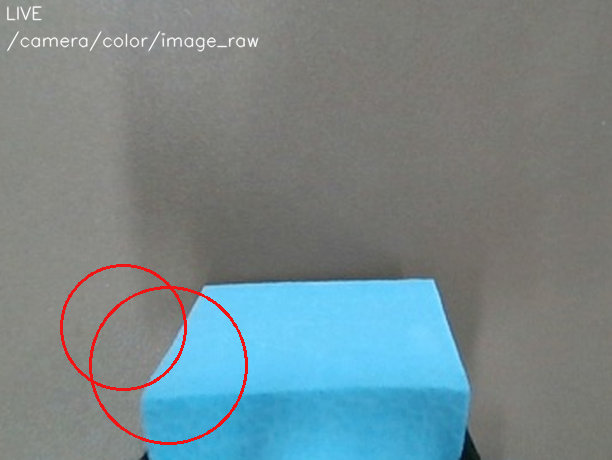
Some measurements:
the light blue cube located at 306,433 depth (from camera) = 122 mm
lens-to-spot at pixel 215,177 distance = 175 mm
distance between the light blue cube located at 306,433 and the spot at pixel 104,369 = 83 mm
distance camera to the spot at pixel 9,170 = 174 mm
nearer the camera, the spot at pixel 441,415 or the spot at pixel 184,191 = The spot at pixel 441,415
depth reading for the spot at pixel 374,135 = 173 mm
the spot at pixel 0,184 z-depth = 175 mm
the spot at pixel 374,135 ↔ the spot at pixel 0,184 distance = 96 mm
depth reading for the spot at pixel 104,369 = 185 mm
